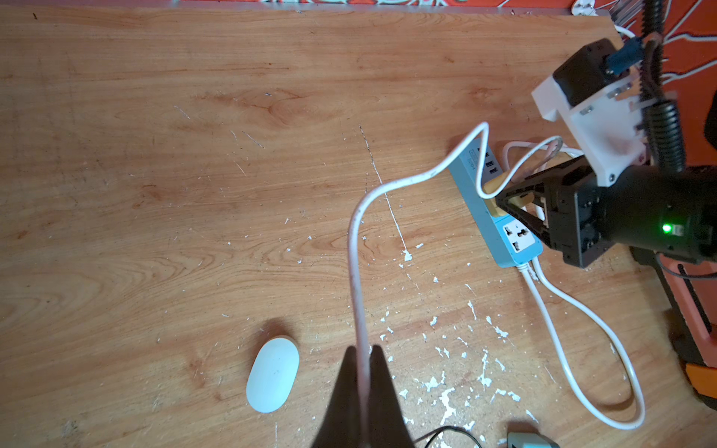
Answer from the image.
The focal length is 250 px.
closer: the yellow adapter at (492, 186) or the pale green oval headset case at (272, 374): pale green oval headset case
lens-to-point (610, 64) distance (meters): 0.177
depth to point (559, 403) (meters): 0.301
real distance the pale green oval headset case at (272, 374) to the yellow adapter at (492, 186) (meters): 0.303
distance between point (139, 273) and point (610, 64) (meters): 0.440
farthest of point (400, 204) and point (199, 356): point (400, 204)
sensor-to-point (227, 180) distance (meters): 0.296
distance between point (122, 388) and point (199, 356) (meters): 0.065
